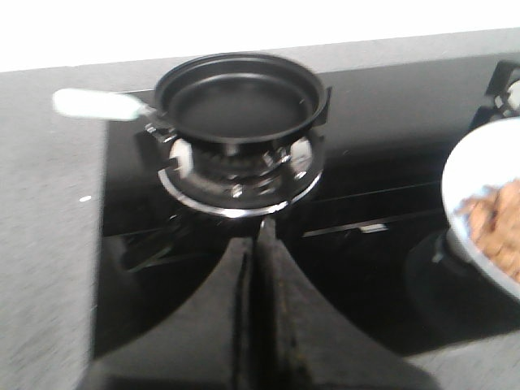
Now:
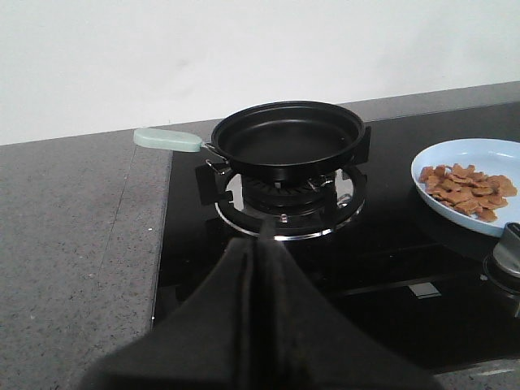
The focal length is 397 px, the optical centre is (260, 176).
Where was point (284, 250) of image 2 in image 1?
on the gripper
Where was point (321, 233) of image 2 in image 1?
[276, 207]
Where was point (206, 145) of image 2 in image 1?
[146, 110]
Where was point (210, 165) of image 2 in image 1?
[152, 132]
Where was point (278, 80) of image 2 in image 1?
[229, 15]
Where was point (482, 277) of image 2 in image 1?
[432, 256]
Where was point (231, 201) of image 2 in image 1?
[177, 169]
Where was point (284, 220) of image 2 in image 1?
[237, 193]
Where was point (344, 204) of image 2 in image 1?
[301, 173]
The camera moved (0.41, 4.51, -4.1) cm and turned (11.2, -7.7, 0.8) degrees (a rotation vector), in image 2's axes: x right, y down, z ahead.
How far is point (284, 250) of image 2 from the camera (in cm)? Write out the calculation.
Match in image 1: it moves with the camera, so can't triangulate
Estimated depth ≈ 10.6 cm
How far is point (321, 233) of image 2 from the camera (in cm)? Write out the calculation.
Match in image 1: (276, 207)
Lens distortion: small
Without the rotation = (276, 207) rotated by (-11.2, 7.7, -0.8) degrees = (333, 288)
Shift in y = 288 - 233 = 55 px
Pixels from centre = 288 - 176 = 112 px
Depth = (focal length * move down - pixels from centre * move ahead) / shift = (397 * 4.51 - 112 * (-4.1)) / 55 = (1790.47 - (-459.2)) / 55 = 2249.67 / 55 = 40.9 cm
